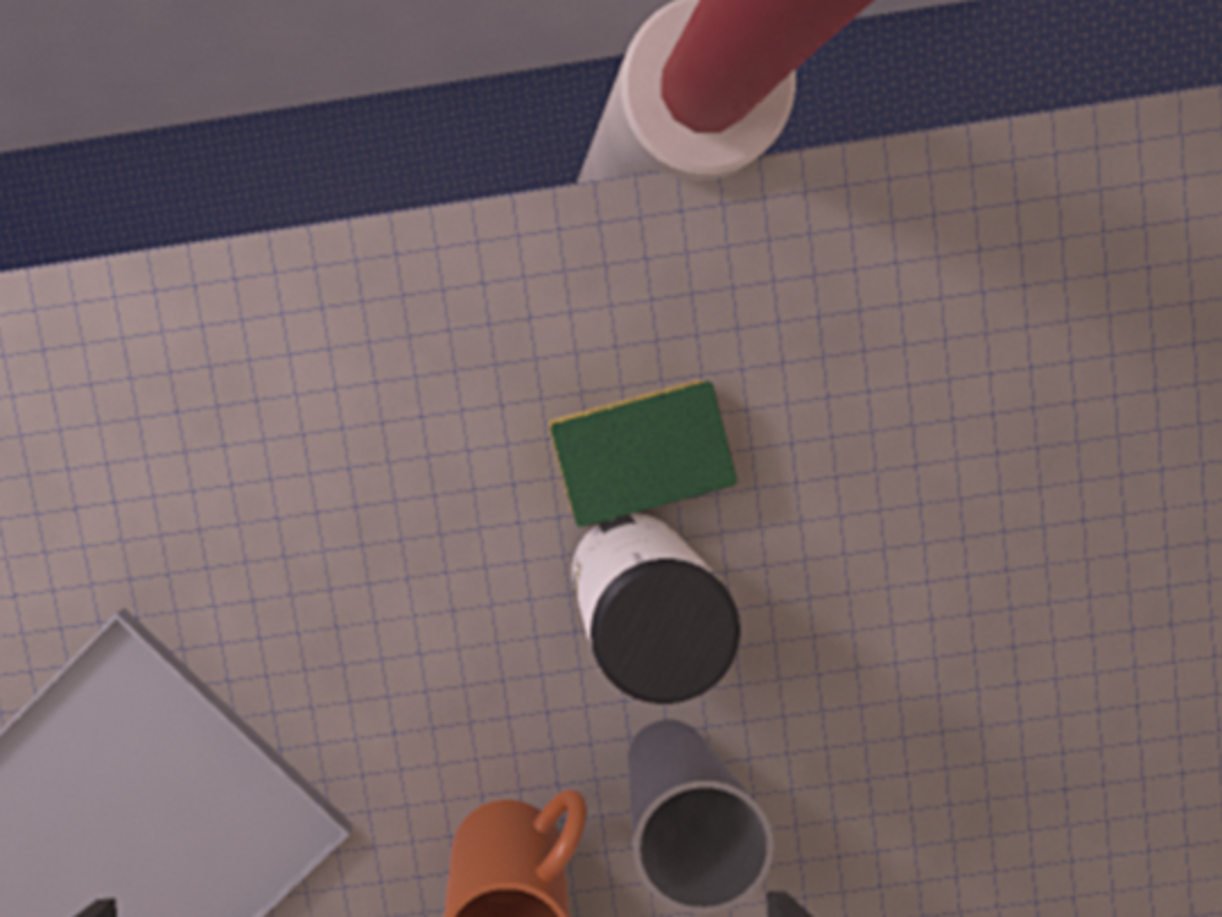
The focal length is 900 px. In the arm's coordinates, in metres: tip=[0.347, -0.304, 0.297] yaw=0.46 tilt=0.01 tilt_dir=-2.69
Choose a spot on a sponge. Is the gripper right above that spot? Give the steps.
Sponge: at (642, 452)
Going straight down, the gripper lands at: (491, 509)
Error right in the image ≈ 0.081 m
Error up in the image ≈ 0.035 m
Image right, in the arm's axes = (cos(yaw), sin(yaw)) = (cos(0.46), sin(0.46)) = (0.896, 0.444)
Image up, in the arm's axes = (-sin(yaw), cos(yaw)) = (-0.444, 0.896)
Move = error right × image right + error up × image up = 0.081 × (0.896, 0.444) + 0.035 × (-0.444, 0.896) = (0.057, 0.067) m
Goal = tip + move = (0.347, -0.304) + (0.057, 0.067) = (0.404, -0.237) m
Distance to move = √(0.057² + 0.067²) = 0.088 m
Lined up (within 0.02 m)? 0.088 ≥ 0.02, so no
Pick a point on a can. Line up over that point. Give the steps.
Can: at (653, 610)
Going straight down, the gripper lands at: (491, 509)
Error right in the image ≈ 0.073 m
Error up in the image ≈ -0.025 m
Image right, in the arm's axes = (cos(yaw), sin(yaw)) = (cos(0.46), sin(0.46)) = (0.896, 0.444)
Image up, in the arm's axes = (-sin(yaw), cos(yaw)) = (-0.444, 0.896)
Move = error right × image right + error up × image up = 0.073 × (0.896, 0.444) + (-0.025) × (-0.444, 0.896) = (0.077, 0.010) m
Goal = tip + move = (0.347, -0.304) + (0.077, 0.010) = (0.424, -0.294) m
Distance to move = √(0.077² + 0.010²) = 0.078 m
Lined up before moving (within 0.02 m)? 0.078 ≥ 0.02, so no
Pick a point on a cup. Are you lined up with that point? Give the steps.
Cup: at (694, 827)
Going straight down, the gripper lands at: (491, 509)
Error right in the image ≈ 0.108 m
Error up in the image ≈ -0.170 m
Image right, in the arm's axes = (cos(yaw), sin(yaw)) = (cos(0.46), sin(0.46)) = (0.896, 0.444)
Image up, in the arm's axes = (-sin(yaw), cos(yaw)) = (-0.444, 0.896)
Move = error right × image right + error up × image up = 0.108 × (0.896, 0.444) + (-0.170) × (-0.444, 0.896) = (0.172, -0.104) m
Goal = tip + move = (0.347, -0.304) + (0.172, -0.104) = (0.519, -0.408) m
Distance to move = √(0.172² + (-0.104)²) = 0.201 m
Lined up (within 0.02 m)? 0.201 ≥ 0.02, so no
